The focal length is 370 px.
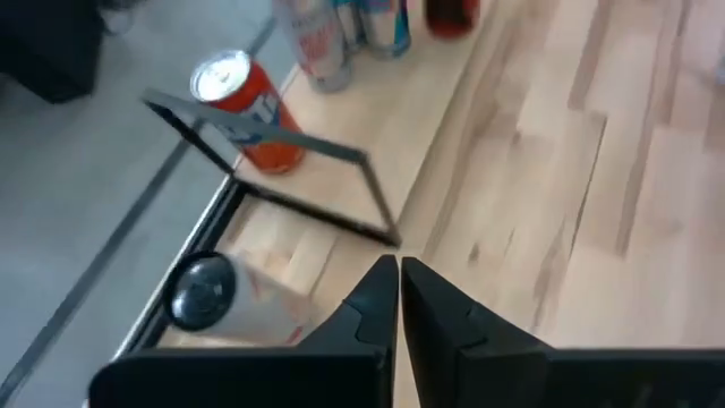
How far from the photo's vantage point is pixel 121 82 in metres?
1.960

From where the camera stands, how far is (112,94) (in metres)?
1.929

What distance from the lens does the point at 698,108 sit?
379 millimetres

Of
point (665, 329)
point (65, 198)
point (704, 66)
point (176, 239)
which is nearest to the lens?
point (665, 329)

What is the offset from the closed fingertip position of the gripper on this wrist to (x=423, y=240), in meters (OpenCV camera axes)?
(0.049, 0.015, 0.271)

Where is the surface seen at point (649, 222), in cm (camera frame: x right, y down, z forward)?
(26.8, 1.4, 34.3)

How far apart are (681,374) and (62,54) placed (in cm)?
251.8

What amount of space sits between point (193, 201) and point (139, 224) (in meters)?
0.252

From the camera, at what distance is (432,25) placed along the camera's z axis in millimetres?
420

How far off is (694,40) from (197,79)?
531mm

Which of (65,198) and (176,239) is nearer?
(176,239)

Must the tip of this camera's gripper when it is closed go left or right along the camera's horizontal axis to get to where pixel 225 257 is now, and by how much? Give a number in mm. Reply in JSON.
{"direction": "left", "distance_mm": 104}

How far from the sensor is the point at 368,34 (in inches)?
16.20

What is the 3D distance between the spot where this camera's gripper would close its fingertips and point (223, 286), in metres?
0.167

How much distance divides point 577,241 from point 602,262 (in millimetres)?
27

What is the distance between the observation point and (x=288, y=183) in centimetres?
38.6

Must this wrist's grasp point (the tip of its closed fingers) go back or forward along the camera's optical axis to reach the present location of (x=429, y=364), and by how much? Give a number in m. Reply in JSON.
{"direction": "back", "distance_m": 0.034}

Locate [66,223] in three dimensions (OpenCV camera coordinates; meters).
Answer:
(-1.341, 0.073, 1.626)

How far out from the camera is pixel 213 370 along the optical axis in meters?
0.034

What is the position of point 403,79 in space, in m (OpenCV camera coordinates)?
(0.043, -0.145, 0.416)

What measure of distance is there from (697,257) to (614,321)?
96 mm

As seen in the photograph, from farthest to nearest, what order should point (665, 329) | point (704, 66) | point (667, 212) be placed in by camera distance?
point (704, 66)
point (667, 212)
point (665, 329)

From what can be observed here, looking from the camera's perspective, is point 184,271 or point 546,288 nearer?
point 184,271

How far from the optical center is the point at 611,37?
0.436 m

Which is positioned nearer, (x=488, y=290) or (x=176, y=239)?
(x=488, y=290)

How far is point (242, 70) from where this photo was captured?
0.972 feet

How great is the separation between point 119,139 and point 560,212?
201.3cm
